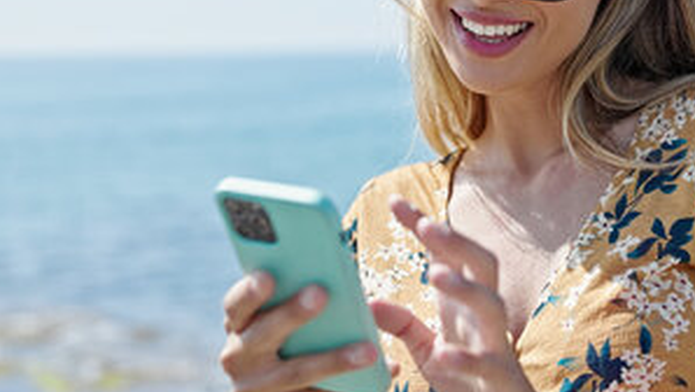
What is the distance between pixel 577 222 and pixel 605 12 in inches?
16.3

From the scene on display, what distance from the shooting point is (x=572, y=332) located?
2071 mm

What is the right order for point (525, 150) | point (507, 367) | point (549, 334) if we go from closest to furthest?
point (507, 367) → point (549, 334) → point (525, 150)

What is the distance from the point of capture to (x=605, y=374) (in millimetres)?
2028

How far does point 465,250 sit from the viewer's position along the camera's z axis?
5.56 ft

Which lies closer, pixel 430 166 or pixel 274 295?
pixel 274 295

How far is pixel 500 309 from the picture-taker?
65.4 inches

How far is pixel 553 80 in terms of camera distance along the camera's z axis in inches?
96.5

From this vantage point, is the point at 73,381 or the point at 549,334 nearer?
the point at 549,334

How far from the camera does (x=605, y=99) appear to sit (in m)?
2.36

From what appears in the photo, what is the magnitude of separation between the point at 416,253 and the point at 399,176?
0.30 meters

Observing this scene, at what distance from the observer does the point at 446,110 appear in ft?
8.86

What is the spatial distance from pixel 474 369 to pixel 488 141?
3.21ft

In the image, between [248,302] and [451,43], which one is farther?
[451,43]

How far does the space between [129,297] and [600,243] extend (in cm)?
2253

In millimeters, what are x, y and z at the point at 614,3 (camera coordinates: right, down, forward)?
(467, -338, 2417)

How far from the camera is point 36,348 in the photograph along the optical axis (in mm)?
19781

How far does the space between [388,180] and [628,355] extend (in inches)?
30.6

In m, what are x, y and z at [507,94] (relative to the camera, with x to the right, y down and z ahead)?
(0.29, -0.18, 2.50)

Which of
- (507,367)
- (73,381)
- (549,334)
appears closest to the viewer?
(507,367)

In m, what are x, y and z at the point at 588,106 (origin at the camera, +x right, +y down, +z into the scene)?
(0.42, -0.16, 2.38)

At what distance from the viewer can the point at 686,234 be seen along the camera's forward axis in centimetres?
207

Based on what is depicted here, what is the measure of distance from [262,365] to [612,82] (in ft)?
2.95
